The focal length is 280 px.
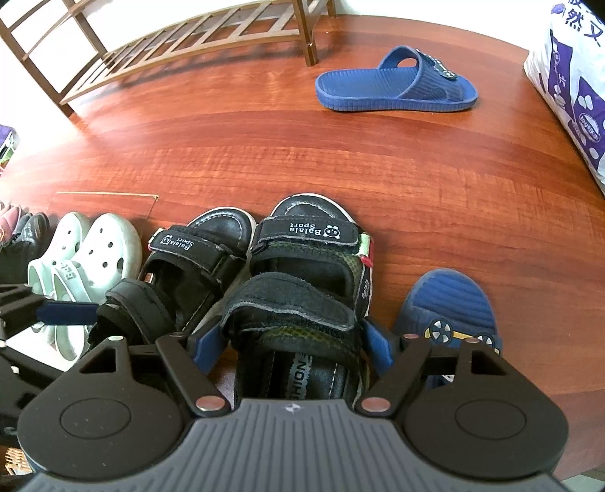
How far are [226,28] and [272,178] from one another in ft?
1.655

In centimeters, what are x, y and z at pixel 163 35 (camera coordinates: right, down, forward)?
(-31.7, -52.9, 47.4)

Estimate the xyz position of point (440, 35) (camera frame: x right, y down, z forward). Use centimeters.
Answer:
(26.6, -39.7, 34.3)

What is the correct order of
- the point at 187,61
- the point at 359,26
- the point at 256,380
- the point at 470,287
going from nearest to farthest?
the point at 256,380, the point at 470,287, the point at 359,26, the point at 187,61

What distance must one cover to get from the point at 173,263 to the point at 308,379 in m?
0.128

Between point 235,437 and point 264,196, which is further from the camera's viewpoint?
point 264,196

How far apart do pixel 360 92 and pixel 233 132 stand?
0.155m

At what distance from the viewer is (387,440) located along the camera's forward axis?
0.043 meters

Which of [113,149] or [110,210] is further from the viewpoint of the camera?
[113,149]

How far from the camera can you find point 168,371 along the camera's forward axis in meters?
0.068

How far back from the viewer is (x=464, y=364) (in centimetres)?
6.5

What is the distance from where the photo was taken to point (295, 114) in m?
0.303

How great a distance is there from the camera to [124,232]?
9.47 inches

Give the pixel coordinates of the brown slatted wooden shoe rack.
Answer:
(181, 45)

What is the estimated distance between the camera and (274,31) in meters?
0.311

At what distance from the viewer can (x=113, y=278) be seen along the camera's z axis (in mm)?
228

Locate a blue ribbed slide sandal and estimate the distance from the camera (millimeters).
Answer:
[397,83], 268 millimeters

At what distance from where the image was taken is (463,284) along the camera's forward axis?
17.5 centimetres

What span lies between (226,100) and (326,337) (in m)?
0.355
